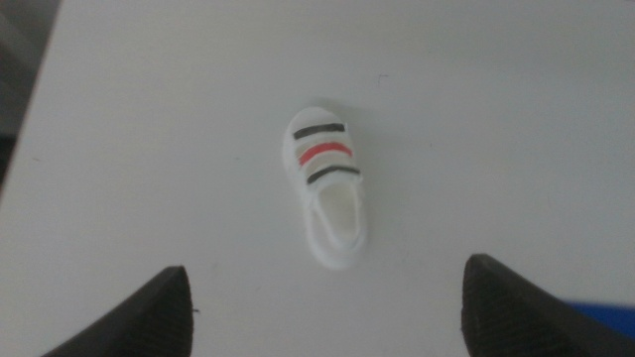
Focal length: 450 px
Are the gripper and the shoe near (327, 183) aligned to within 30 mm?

No.

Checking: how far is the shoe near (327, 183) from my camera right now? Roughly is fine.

320 mm from the camera.

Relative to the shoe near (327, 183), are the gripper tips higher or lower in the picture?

In the picture, the gripper tips appear lower than the shoe near (327, 183).

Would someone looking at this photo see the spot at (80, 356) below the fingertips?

Yes.

